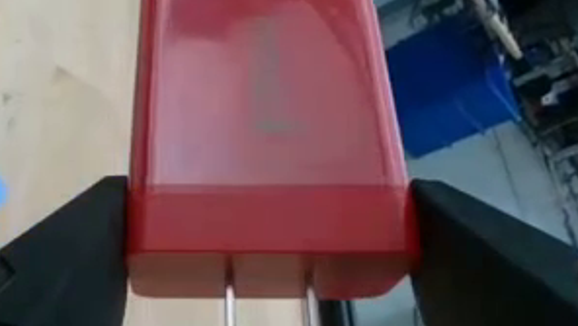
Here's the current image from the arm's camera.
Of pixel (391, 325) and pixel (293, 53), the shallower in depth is pixel (293, 53).
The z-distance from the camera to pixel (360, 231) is 97 mm.
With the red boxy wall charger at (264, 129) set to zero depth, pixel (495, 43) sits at 3042 mm.
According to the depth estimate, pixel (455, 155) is 4204 mm from the camera.
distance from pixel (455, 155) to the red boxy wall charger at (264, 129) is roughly 4232 mm
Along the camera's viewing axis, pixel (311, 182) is 99 mm out.
